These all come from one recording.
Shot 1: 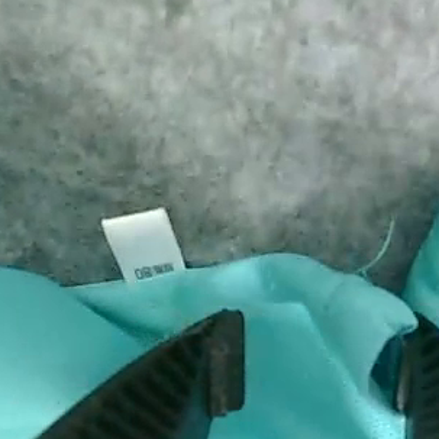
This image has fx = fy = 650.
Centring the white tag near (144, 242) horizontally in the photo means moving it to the right.
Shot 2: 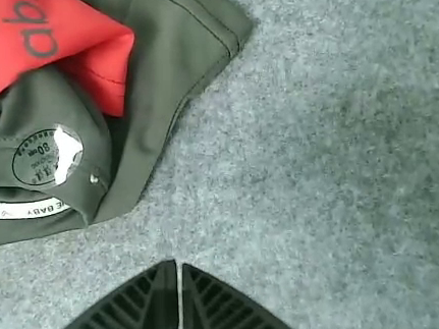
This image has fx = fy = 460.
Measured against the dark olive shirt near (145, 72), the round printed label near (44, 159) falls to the left in the image.
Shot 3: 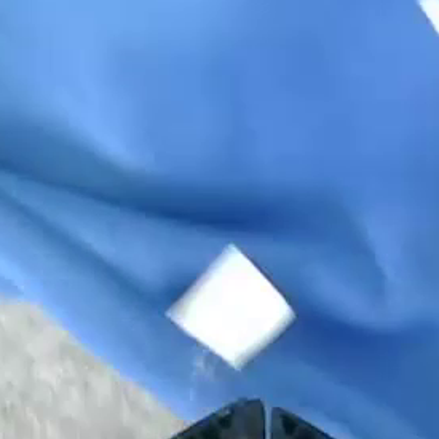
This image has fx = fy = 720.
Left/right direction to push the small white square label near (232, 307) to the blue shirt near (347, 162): right.
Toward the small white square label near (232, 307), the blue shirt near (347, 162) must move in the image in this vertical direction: down.
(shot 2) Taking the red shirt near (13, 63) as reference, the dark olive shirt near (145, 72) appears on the right side in the photo.
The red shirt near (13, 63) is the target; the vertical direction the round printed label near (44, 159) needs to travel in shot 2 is up.
